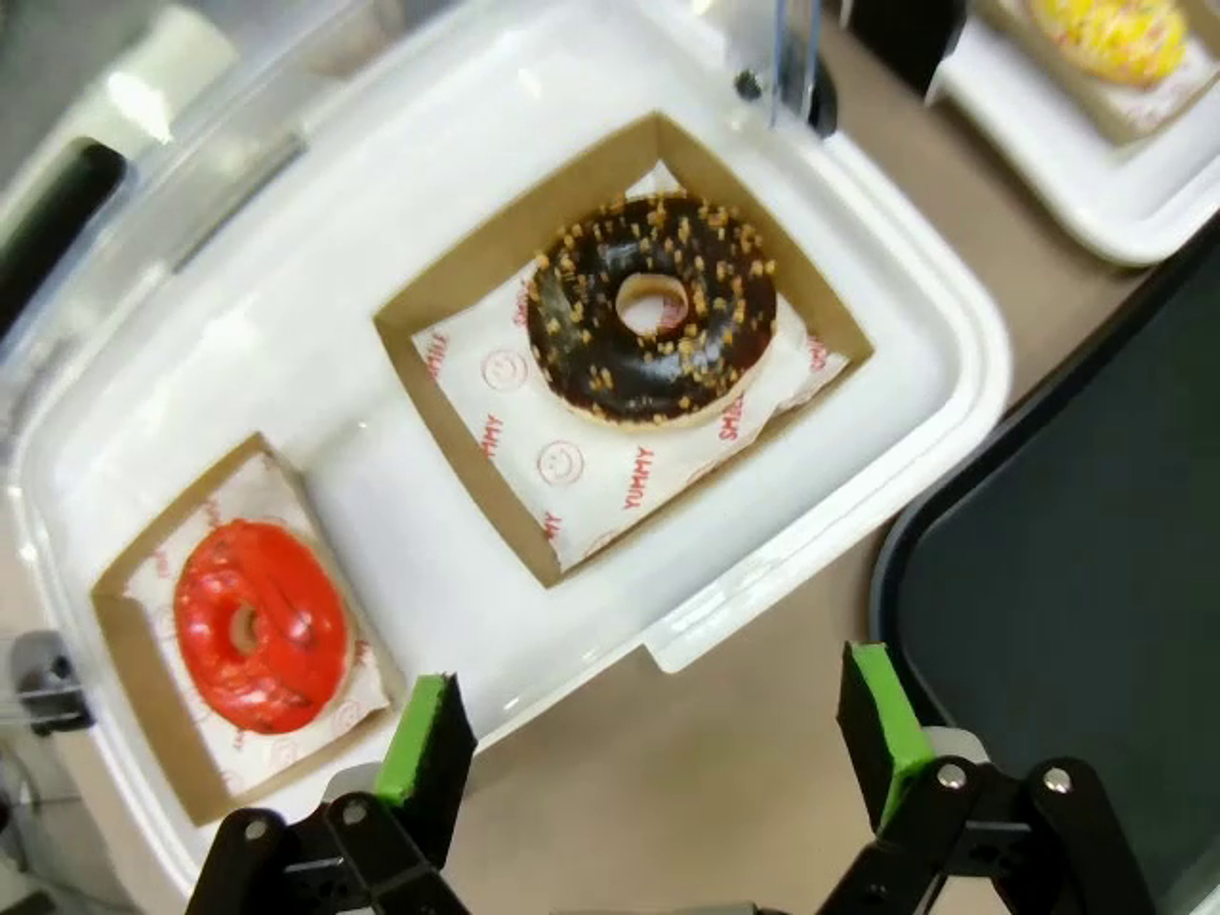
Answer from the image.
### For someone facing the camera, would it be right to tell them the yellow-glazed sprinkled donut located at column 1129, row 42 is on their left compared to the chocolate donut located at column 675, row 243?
yes

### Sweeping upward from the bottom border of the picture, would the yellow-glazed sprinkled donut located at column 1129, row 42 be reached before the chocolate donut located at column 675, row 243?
no

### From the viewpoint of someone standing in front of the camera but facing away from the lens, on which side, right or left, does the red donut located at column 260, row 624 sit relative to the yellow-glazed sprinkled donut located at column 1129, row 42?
left

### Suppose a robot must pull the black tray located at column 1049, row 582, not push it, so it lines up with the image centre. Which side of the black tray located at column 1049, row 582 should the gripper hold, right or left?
left

